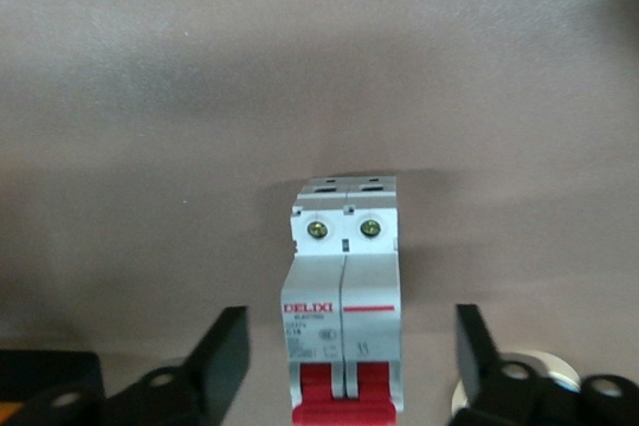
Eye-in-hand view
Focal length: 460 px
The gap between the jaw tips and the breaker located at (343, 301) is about 1.4 inches.
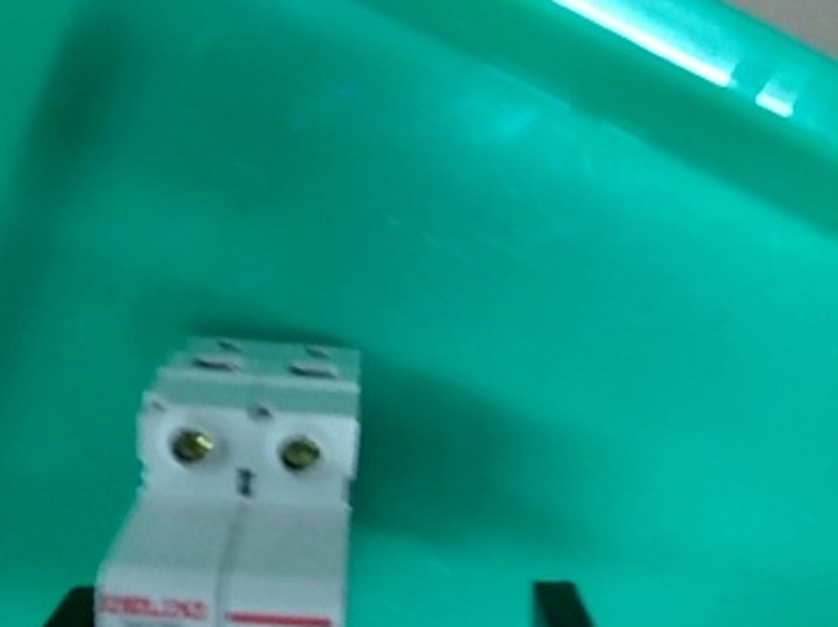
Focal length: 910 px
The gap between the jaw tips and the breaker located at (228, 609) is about 1.5 inches.
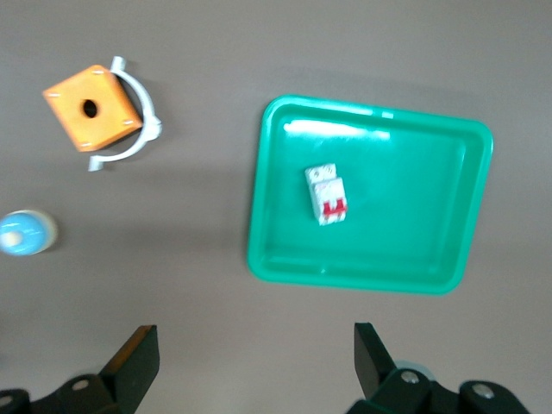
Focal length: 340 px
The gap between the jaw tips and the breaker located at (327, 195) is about 11.3 inches.
